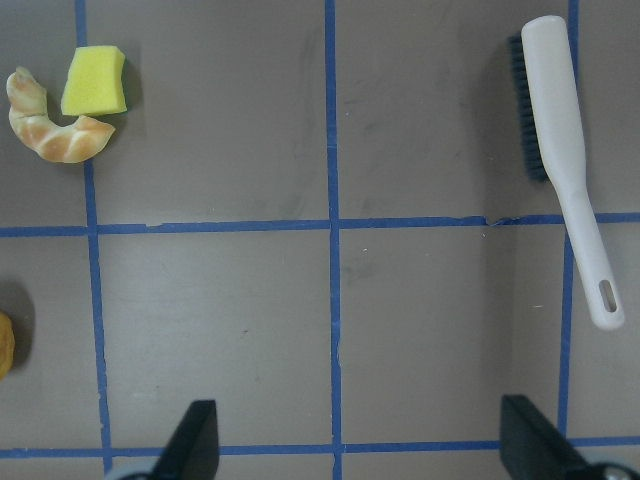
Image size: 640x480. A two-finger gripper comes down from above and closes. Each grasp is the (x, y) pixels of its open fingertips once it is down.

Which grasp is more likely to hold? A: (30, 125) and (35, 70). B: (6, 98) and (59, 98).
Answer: B

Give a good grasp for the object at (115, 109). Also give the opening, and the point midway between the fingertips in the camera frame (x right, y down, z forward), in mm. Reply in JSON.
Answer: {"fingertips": [[63, 73], [115, 151]], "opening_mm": 90, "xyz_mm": [-232, -122, 453]}

